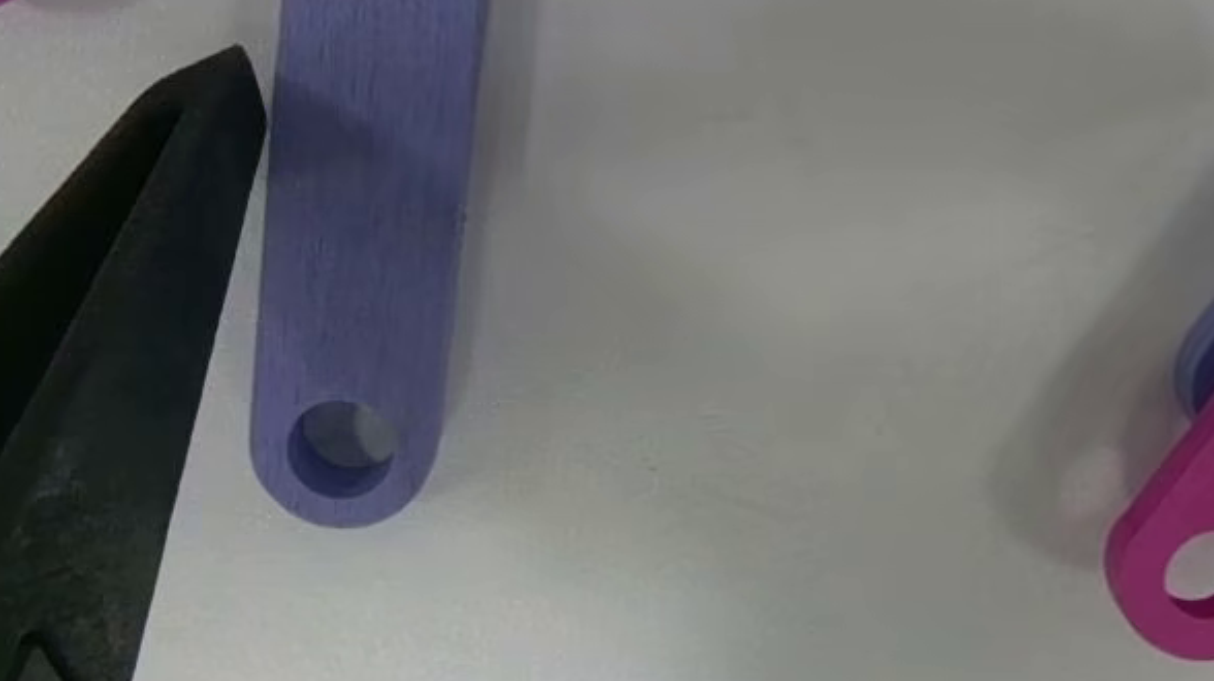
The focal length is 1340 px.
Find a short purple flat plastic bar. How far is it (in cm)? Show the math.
Pixel: (385, 50)
Opposite edges: (276, 47), (482, 64)
Apparent size = √((482 − 276)² + (64 − 47)²) = 207 px
Actual size ≈ 1.9 cm
Distance = focal length × actual size ÷ apparent size = 1340 × 1.9 ÷ 207 = 12.3 cm
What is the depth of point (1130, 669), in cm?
14.9
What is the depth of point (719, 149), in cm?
13.4
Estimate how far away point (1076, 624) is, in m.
0.15
